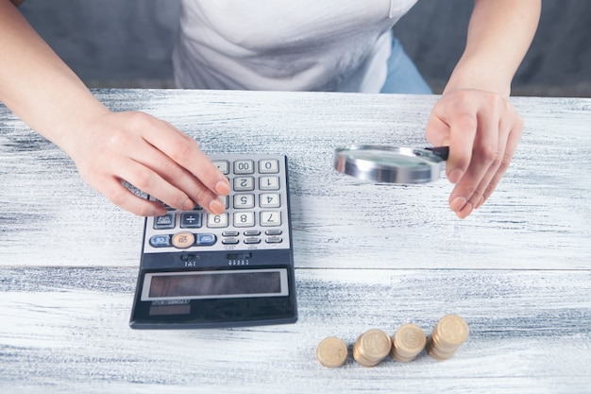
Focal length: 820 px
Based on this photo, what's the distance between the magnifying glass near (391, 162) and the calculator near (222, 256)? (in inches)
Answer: Around 7.7 inches.
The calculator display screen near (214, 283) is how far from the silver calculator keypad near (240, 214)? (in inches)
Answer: Around 3.2 inches.
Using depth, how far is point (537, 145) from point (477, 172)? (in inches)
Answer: Around 5.4 inches.
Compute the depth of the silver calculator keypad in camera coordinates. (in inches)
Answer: Around 32.2 inches.
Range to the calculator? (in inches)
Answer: Around 31.2 inches.
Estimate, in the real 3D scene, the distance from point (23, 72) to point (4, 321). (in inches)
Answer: Around 10.7 inches.
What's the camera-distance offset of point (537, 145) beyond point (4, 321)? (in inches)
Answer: Around 6.9 inches.
